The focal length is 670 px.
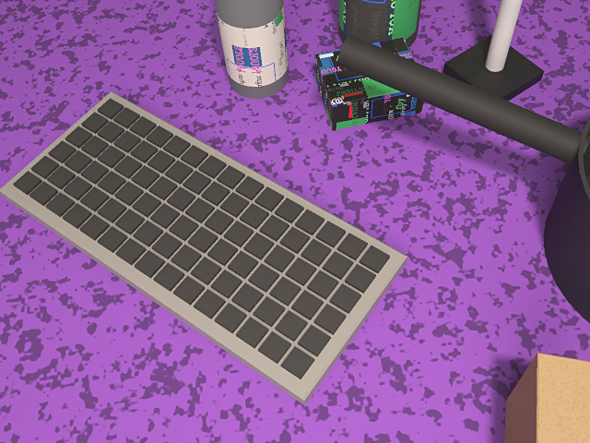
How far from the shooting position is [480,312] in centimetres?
47.4

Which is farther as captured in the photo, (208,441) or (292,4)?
(292,4)

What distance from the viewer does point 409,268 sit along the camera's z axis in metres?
0.50

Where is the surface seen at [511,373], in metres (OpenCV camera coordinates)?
(0.144, 0.101, 0.448)

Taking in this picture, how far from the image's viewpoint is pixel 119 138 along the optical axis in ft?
1.83

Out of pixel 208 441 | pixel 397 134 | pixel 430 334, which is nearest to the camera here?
pixel 208 441

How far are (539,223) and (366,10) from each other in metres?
0.23

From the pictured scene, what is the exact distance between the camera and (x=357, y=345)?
1.524ft

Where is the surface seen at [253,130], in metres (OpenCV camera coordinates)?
(-0.036, -0.078, 0.577)

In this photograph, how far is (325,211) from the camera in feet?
1.67

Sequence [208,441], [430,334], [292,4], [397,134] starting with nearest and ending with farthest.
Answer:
[208,441], [430,334], [397,134], [292,4]

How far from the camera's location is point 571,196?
0.44m

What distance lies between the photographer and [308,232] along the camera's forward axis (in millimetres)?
498

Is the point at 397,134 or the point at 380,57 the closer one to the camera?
the point at 380,57

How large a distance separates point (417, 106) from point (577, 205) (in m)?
0.18

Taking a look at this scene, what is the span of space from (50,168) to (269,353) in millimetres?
243

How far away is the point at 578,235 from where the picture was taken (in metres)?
0.43

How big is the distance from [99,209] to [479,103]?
0.954ft

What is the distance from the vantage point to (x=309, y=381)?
43.8 centimetres

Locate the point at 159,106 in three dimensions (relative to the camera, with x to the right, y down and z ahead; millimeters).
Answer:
(-121, -102, 598)

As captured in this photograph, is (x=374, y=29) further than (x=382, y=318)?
Yes

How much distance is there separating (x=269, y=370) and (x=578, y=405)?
18.9 centimetres
